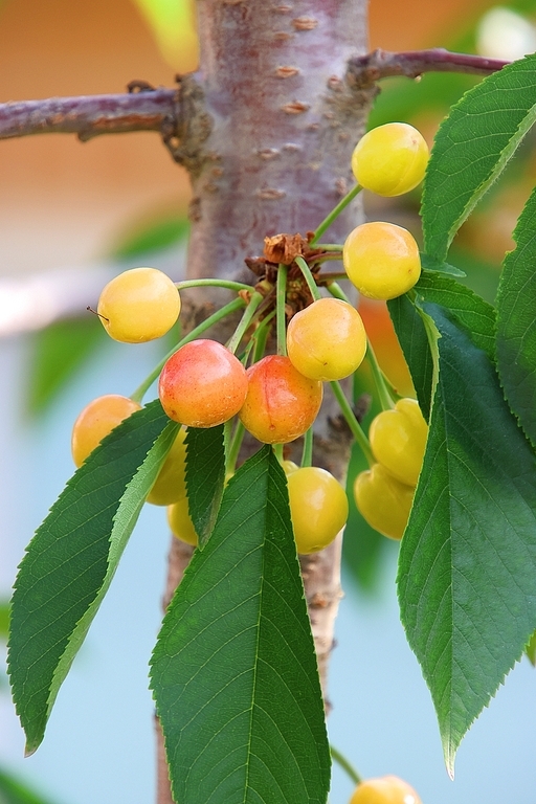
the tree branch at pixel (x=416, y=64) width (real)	0.006 metres
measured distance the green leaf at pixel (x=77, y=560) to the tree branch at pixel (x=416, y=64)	0.151 metres
